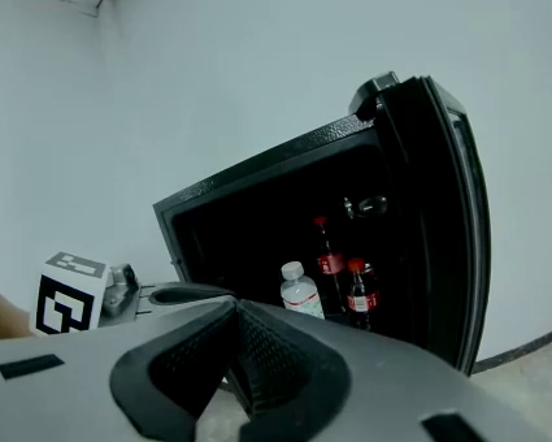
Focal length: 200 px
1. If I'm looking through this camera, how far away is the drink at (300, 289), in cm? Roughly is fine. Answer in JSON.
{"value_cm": 38}
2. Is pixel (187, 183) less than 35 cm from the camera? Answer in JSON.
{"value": false}
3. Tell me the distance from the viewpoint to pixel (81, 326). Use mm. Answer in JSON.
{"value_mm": 101}
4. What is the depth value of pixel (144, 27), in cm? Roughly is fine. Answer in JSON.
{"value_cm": 58}
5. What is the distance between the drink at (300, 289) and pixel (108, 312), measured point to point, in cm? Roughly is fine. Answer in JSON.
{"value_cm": 32}
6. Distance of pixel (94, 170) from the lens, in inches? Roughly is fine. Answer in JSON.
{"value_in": 26}
